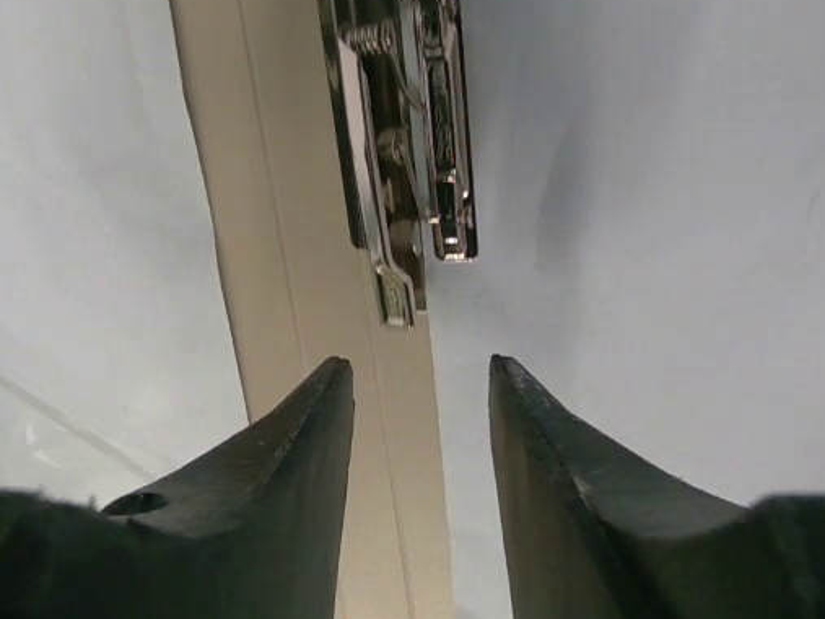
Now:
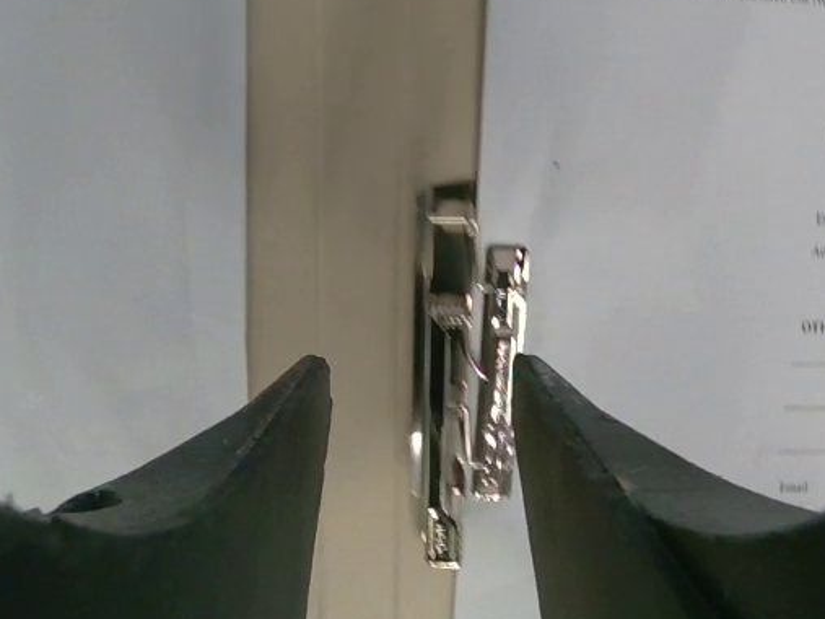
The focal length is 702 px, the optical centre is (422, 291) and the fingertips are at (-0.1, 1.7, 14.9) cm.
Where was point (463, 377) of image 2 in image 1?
[401, 118]
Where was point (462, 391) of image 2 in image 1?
[402, 132]
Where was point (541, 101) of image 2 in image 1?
out of view
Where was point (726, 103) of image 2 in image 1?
out of view
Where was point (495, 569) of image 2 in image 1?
[465, 334]
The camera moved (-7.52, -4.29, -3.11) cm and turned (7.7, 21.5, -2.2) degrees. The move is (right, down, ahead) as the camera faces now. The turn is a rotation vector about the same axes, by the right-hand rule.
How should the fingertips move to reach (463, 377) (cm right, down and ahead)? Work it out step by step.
In image 1: (401, 118)
Lens distortion: small
Corrected for the turn = (401, 118) rotated by (-7.7, -21.5, 2.2) degrees = (130, 200)
Shift in x = 130 - 463 = -333 px
Pixels from centre = 130 - 422 = -292 px
Depth = (focal length × move right - pixels from centre × move ahead) / shift = (702 × (-7.52) - (-292) × (-3.11)) / (-333) = (-5279.04 - 908.12) / (-333) = -6187.16 / (-333) = 18.6 cm
Right of the camera = (x - centre x) × depth / focal length = (463 - 422) × 18.6 / 702 = 1.1 cm
Down from the camera = (y - centre y) × depth / focal length = (377 - 291) × 18.6 / 702 = 2.3 cm
From the fingertips = (right, down, depth) - fingertips = (1.1, 2.3, 18.6) - (-0.1, 1.7, 14.9) = (1.2, 0.6, 3.7) cm
Between the fingers? no
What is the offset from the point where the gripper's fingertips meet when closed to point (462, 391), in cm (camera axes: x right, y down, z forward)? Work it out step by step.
In image 1: (402, 132)
Lens distortion: small
Corrected for the turn = (402, 132) rotated by (-7.7, -21.5, 2.2) degrees = (130, 215)
Shift in x = 130 - 462 = -332 px
Pixels from centre = 130 - 422 = -292 px
Depth = (focal length × move right - pixels from centre × move ahead) / shift = (702 × (-7.52) - (-292) × (-3.11)) / (-332) = (-5279.04 - 908.12) / (-332) = -6187.16 / (-332) = 18.6 cm
Right of the camera = (x - centre x) × depth / focal length = (462 - 422) × 18.6 / 702 = 1.1 cm
Down from the camera = (y - centre y) × depth / focal length = (391 - 291) × 18.6 / 702 = 2.6 cm
From the fingertips = (right, down, depth) - fingertips = (1.1, 2.6, 18.6) - (-0.1, 1.7, 14.9) = (1.2, 0.9, 3.7) cm
Between the fingers? no
